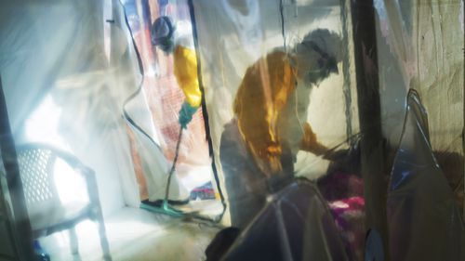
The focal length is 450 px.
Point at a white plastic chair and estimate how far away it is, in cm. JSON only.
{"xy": [49, 195], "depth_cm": 226.8}
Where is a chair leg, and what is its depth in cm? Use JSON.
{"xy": [103, 238], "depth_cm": 239.7}
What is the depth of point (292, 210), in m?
3.118
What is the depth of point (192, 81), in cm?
269.1
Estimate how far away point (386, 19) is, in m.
3.838
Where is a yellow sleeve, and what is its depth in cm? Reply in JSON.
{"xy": [187, 74], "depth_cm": 266.9}
